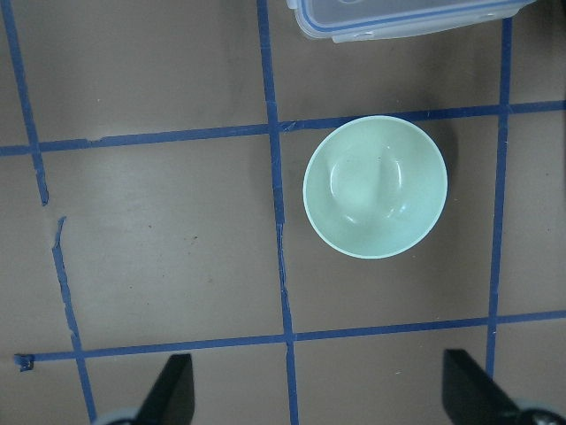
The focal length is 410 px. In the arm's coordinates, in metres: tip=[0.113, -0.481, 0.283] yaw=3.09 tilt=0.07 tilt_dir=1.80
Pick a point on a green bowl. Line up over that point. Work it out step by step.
Green bowl: pixel (376, 183)
Where the gripper would land: (291, 218)
Gap right in the image: about 0.091 m
Gap up in the image: about 0.036 m
Image right, in the arm's axes = (cos(yaw), sin(yaw)) = (cos(3.09), sin(3.09)) = (-0.999, 0.052)
Image up, in the arm's axes = (-sin(yaw), cos(yaw)) = (-0.052, -0.999)
Move = gap right * image right + gap up * image up = 0.091 * (-0.999, 0.052) + 0.036 * (-0.052, -0.999) = (-0.093, -0.031) m
Target = tip + move = (0.113, -0.481) + (-0.093, -0.031) = (0.020, -0.512) m
Distance to move = sqrt((-0.093)^2 + (-0.031)^2) = 0.098 m
Lined up before the move (within 0.02 m)? 0.098 >= 0.02, so no
